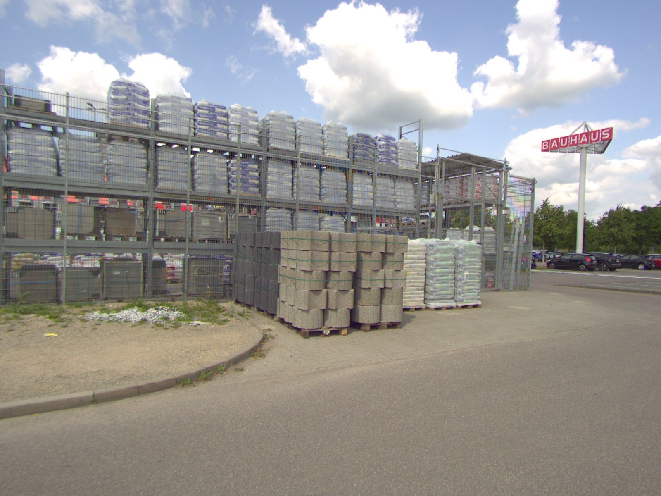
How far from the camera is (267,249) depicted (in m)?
7.80

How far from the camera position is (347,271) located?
21.9 ft

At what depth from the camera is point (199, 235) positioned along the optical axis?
32.3 feet

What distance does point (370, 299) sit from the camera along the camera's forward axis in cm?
705

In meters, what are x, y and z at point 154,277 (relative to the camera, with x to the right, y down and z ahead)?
(-4.18, 0.67, 9.49)

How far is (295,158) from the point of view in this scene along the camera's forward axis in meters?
10.6

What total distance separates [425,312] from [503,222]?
766 centimetres

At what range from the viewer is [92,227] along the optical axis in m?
9.11

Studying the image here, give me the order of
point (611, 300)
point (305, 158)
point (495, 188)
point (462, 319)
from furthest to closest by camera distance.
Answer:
point (495, 188) > point (611, 300) > point (305, 158) > point (462, 319)

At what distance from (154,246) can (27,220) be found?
8.08ft

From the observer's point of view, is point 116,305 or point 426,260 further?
point 426,260

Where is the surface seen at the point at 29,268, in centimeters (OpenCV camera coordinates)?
(-615, 41, 809)

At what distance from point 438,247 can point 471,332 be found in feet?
10.0

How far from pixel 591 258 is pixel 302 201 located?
33.6 meters

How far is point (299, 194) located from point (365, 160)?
240cm

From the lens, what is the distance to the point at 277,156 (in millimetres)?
11079

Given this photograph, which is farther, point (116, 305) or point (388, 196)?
point (388, 196)

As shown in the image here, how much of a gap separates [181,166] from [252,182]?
183cm

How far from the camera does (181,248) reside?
9.55m

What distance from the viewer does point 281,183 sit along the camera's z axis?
438 inches

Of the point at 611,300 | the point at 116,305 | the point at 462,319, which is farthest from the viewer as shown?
the point at 611,300

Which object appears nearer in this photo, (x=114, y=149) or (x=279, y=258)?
(x=279, y=258)

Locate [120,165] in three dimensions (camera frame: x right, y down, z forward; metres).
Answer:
(-4.70, -1.77, 8.93)
